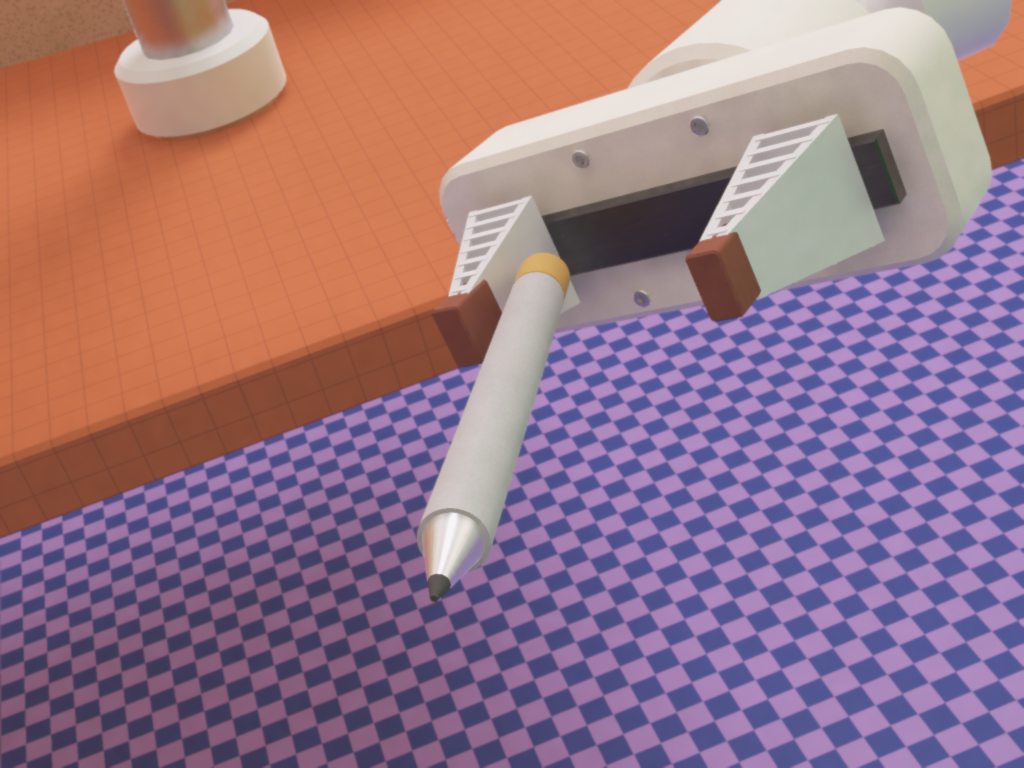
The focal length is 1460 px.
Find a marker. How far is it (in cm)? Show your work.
Location: (492, 428)
Edges: (462, 418), (523, 438)
Size in the image = √((523 - 462)² + (438 - 418)²) = 64 px
True size ≈ 1.2 cm
Depth = focal length · true size / size in the image = 1460 · 1.2 / 64 = 27.4 cm
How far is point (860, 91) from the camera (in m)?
0.313
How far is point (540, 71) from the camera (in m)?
0.649
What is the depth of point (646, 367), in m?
1.945
